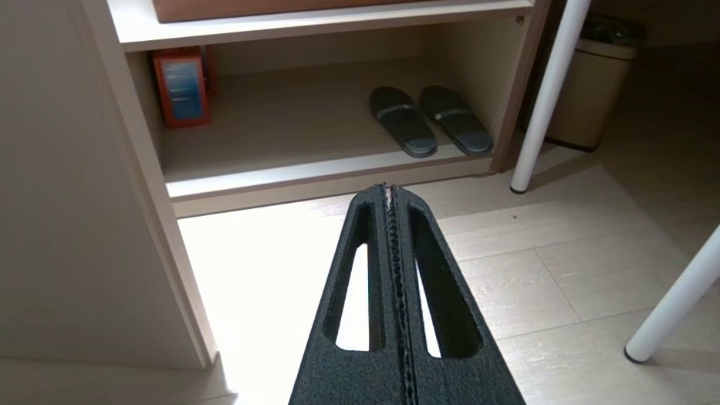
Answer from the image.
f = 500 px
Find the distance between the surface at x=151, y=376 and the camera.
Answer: The depth at the surface at x=151, y=376 is 83.7 cm.
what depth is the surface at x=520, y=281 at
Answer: The surface at x=520, y=281 sits 102.4 cm from the camera.
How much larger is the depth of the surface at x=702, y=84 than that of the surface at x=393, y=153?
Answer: Compared with the surface at x=393, y=153, the surface at x=702, y=84 is farther from the lens by 38.5 cm.
